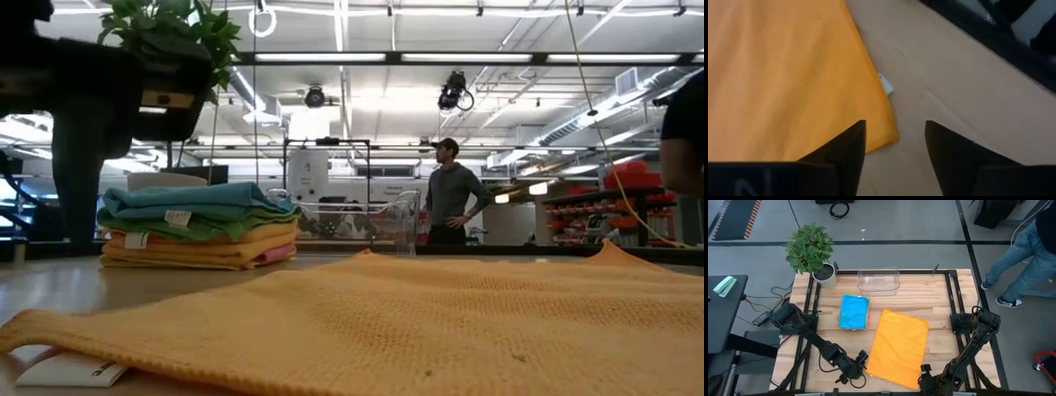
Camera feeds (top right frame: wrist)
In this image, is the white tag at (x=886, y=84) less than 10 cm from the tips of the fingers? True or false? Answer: true
